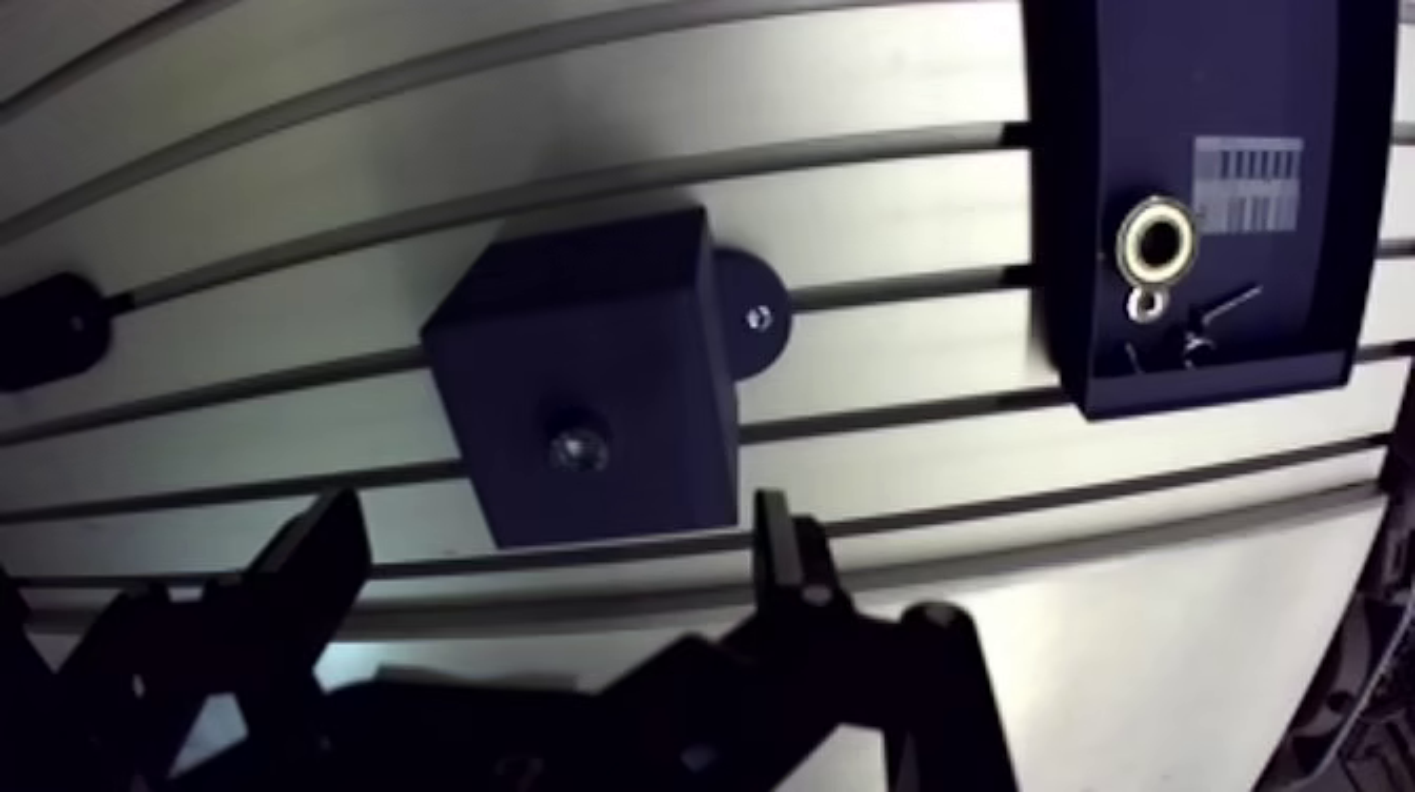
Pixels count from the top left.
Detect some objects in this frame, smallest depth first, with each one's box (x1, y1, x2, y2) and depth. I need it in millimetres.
1. dark blue box: [423, 209, 737, 548]; 209 mm
2. metal screw: [550, 428, 611, 472]; 214 mm
3. dark blue box: [1023, 0, 1398, 419]; 218 mm
4. metal ring: [1116, 196, 1198, 291]; 239 mm
5. metal screw: [1181, 331, 1217, 369]; 254 mm
6. metal ring: [1127, 286, 1169, 324]; 258 mm

